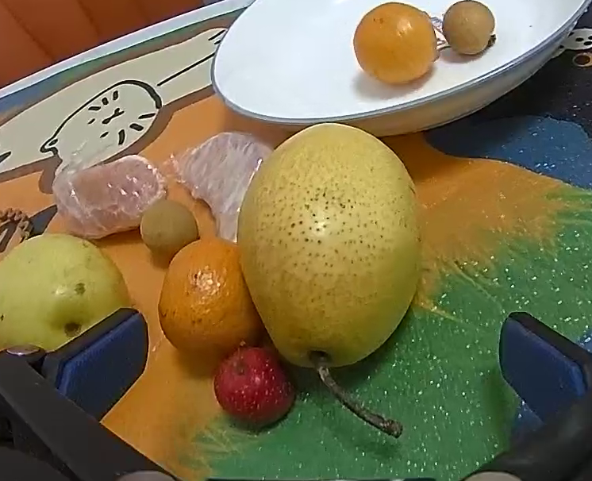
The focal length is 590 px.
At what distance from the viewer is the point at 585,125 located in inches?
8.53

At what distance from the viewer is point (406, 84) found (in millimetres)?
276

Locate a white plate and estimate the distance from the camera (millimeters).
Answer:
(305, 54), 322 millimeters

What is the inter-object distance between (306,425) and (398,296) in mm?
53

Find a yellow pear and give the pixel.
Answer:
(333,241)

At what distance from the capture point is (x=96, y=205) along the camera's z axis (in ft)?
0.94

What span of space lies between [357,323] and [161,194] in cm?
14.0

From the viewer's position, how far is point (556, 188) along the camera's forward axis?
0.20 m

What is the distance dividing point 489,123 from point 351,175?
0.10 m

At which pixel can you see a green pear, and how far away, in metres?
[53, 287], 0.206 metres

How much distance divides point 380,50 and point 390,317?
14.5 centimetres

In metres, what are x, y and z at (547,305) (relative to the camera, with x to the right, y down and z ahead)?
(0.079, 0.022, 0.176)

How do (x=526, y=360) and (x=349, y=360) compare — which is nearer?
(x=526, y=360)

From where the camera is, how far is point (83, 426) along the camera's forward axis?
0.07 meters

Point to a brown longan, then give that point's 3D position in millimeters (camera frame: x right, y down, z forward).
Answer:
(467,26), at (80, -99, 256)

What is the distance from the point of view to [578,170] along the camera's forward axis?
20.4 centimetres

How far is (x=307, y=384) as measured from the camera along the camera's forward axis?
197 millimetres

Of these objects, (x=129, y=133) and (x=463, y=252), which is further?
(x=129, y=133)

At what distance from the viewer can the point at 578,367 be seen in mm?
94

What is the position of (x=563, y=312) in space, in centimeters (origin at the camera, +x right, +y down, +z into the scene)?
(8.3, 2.4, 17.2)
